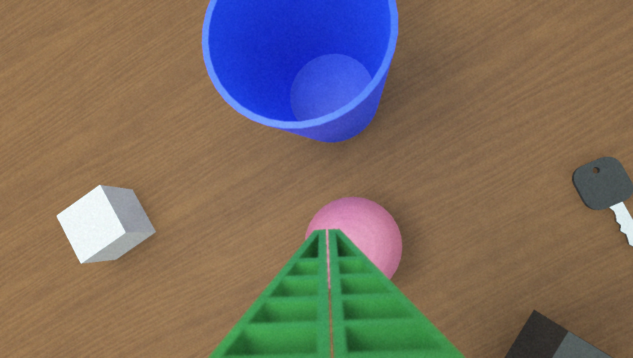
Operator: would 0.1 metres of forward travel leave the gripper short of the ball
Robot: No.
Operator: Please report the left/right offset of the cup from the gripper.
Robot: Best guess: 0.015 metres to the left.
Operator: Relative to my fingertips, how far to the side is the ball?
Robot: Something like 0.020 metres to the right.
Operator: How far must I push the gripper forward so the fingertips line up with the cube at pixel column 105, row 224?
Robot: 0.112 metres in the pointing direction.
Operator: From the tips of the fingers, how far forward along the approach axis is the cup?
Robot: 0.154 metres forward.
Operator: which way to nudge the arm for the cube at pixel column 105, row 224, left or right
Robot: My answer: left.
Operator: What distance lies between the key and the tips of the gripper?
Robot: Around 0.192 metres to the key.
